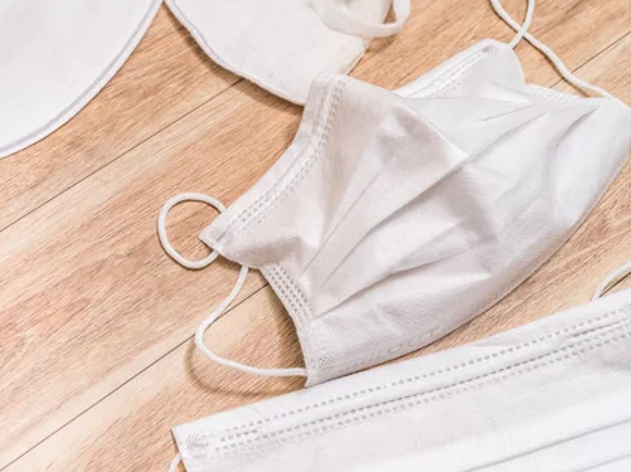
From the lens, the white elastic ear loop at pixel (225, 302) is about 47.2 cm away.
